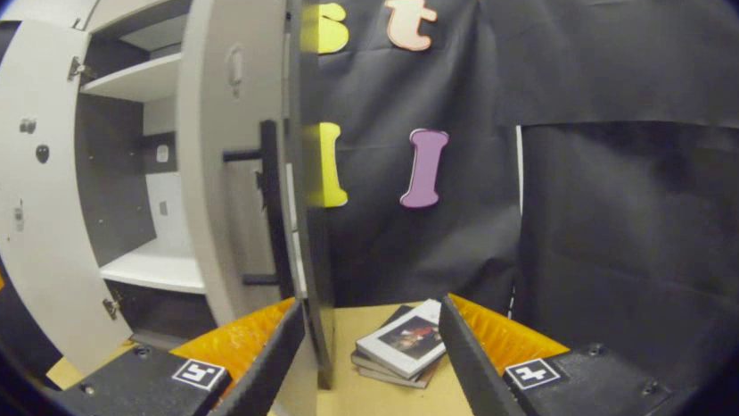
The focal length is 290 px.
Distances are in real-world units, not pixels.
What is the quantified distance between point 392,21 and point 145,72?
0.833 metres

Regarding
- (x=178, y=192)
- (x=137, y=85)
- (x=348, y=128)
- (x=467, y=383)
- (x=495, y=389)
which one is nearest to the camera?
(x=495, y=389)

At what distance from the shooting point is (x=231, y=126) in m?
0.181

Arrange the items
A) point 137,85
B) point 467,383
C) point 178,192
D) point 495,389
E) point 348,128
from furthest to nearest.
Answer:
point 348,128, point 178,192, point 137,85, point 467,383, point 495,389

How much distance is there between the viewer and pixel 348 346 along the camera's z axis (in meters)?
0.688

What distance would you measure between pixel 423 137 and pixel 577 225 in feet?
1.912

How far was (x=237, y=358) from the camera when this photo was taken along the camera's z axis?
8.5 cm

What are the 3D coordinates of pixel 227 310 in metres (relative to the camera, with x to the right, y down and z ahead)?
(-0.088, 0.074, 0.155)

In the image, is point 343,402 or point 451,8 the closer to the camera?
point 343,402

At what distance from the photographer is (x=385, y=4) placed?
800 millimetres

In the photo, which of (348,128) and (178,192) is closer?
(178,192)

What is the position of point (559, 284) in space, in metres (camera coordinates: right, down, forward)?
(0.578, 0.275, 0.710)

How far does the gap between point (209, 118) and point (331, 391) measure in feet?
2.119

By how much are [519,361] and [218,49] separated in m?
0.243

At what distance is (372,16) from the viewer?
0.811 metres

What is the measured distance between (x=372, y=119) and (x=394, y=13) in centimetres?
47.7

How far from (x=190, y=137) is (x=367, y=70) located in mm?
879

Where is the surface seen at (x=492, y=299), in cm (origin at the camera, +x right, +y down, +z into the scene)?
(50.3, 43.3, 105.1)

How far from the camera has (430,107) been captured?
0.890 m

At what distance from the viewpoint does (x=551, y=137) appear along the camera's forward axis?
0.695 metres

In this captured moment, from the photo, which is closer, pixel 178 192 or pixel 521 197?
pixel 178 192

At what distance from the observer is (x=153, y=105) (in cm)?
57.5

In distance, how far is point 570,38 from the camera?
1.644 feet
